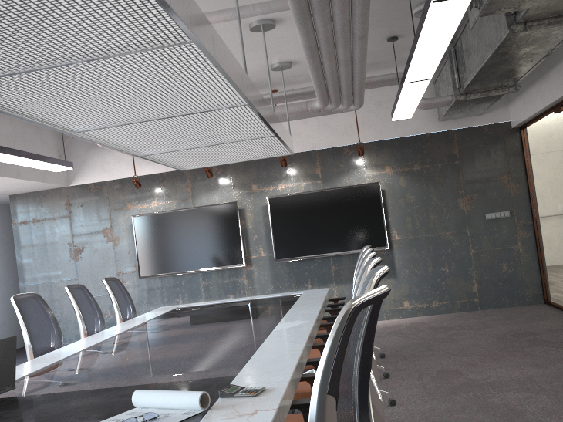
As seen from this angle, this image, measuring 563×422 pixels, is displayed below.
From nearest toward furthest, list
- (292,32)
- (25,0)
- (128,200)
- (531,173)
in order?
(25,0) → (292,32) → (531,173) → (128,200)

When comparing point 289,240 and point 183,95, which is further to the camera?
point 289,240

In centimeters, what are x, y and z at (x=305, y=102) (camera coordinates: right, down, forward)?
(28, -128, 816)

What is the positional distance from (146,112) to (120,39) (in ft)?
5.32

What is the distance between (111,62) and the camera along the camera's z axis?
332 centimetres

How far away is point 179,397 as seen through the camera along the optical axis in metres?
2.58

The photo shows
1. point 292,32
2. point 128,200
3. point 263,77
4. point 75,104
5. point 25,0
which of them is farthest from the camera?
point 128,200

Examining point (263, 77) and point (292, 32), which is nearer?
point (292, 32)

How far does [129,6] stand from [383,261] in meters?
7.60

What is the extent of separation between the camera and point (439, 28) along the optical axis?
409 cm

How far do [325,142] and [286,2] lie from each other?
4.65 metres

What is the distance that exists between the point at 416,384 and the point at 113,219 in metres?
5.94

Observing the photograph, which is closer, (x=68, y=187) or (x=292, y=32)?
(x=292, y=32)

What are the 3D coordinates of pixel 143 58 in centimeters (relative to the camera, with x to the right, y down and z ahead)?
(-68, -75, 333)

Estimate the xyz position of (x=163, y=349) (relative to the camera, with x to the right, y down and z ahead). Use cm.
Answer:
(-74, 88, 427)

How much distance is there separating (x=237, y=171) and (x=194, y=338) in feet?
18.3

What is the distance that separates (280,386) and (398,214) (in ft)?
23.6

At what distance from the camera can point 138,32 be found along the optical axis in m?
2.94

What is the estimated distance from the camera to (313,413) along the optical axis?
2000 mm

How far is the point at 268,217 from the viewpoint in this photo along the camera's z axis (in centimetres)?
997

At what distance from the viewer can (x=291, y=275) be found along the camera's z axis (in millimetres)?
9916

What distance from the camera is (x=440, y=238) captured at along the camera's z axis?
9711mm

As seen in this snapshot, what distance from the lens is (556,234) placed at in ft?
28.3
